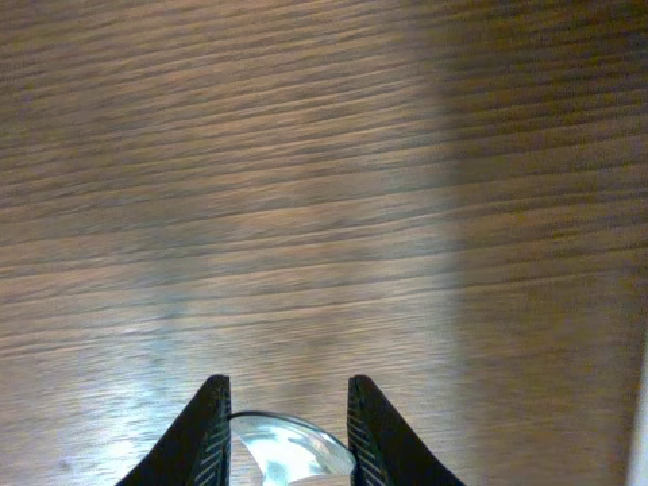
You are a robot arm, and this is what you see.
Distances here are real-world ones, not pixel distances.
[INFO] the spot at column 285, row 296 / the spot at column 38, row 232 distance: 73 mm
[INFO] the spot at column 38, row 232 z distance from camera: 119 mm
[INFO] more distant of the spot at column 189, row 54 / the spot at column 285, row 296: the spot at column 285, row 296
[INFO] estimated depth of the spot at column 326, row 91: 109 mm
[INFO] lens-to-spot at column 350, row 162 distance: 115 mm
[INFO] the spot at column 544, row 99 range from camera: 112 mm
[INFO] spatial distance the spot at column 326, row 91 to the spot at column 579, row 467: 156 mm
